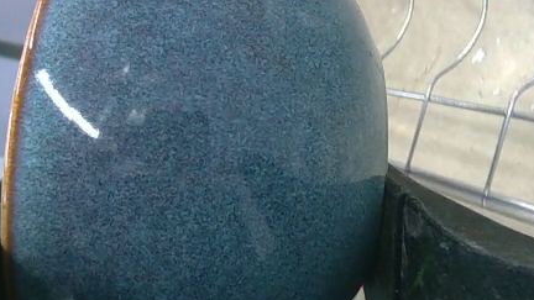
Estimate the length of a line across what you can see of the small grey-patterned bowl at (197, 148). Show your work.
Physical size ≈ 7.1 cm
Opposite edges: (10, 126), (386, 148)
Size in pixels = √((386 - 10)² + (148 - 126)²) = 377 px
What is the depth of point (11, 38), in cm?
62.0
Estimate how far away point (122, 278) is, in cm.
7.6
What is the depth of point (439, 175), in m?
0.272
